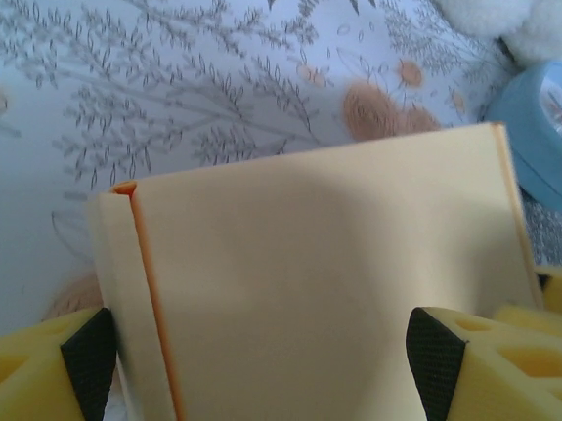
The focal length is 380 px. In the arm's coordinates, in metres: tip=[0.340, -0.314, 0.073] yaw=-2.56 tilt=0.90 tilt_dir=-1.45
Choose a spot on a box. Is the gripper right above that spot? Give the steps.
Box: at (321, 275)
Where the gripper would land: (262, 326)
Offset right in the picture ~ 0.015 m
Offset up in the picture ~ 0.013 m
Picture right, in the arm's axes = (cos(yaw), sin(yaw)) = (cos(-2.56), sin(-2.56)) = (-0.836, -0.549)
Picture up, in the arm's axes = (-sin(yaw), cos(yaw)) = (0.549, -0.836)
Move = offset right * picture right + offset up * picture up = 0.015 * (-0.836, -0.549) + 0.013 * (0.549, -0.836) = (-0.005, -0.019) m
New position = tip + move = (0.340, -0.314) + (-0.005, -0.019) = (0.335, -0.333) m
Distance to move = sqrt((-0.005)**2 + (-0.019)**2) = 0.01965 m
Lined up (within 0.02 m)? 0.01965 < 0.02, so yes
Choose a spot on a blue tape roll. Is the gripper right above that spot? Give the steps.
Blue tape roll: at (540, 128)
Where the gripper would land: (262, 326)
Offset right in the picture ~ 0.201 m
Offset up in the picture ~ 0.108 m
Picture right, in the arm's axes = (cos(yaw), sin(yaw)) = (cos(-2.56), sin(-2.56)) = (-0.836, -0.549)
Picture up, in the arm's axes = (-sin(yaw), cos(yaw)) = (0.549, -0.836)
Move = offset right * picture right + offset up * picture up = 0.201 * (-0.836, -0.549) + 0.108 * (0.549, -0.836) = (-0.109, -0.201) m
New position = tip + move = (0.340, -0.314) + (-0.109, -0.201) = (0.231, -0.515) m
Distance to move = sqrt((-0.109)**2 + (-0.201)**2) = 0.229 m
Lined up (within 0.02 m)? 0.229 >= 0.02, so no
